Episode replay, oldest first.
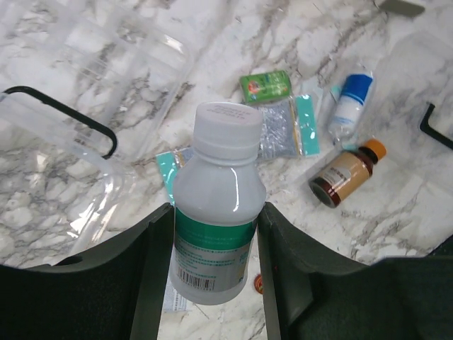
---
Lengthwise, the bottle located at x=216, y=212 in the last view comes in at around 101 mm.
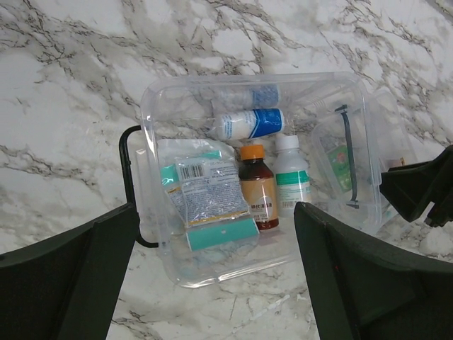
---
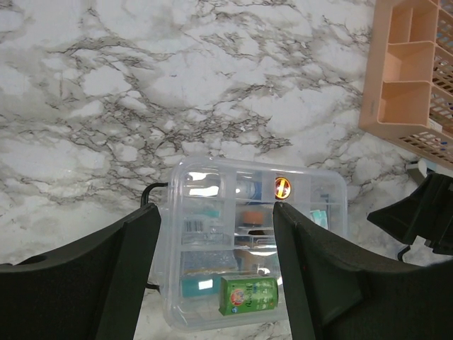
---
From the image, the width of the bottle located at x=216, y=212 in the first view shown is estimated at 41 mm.
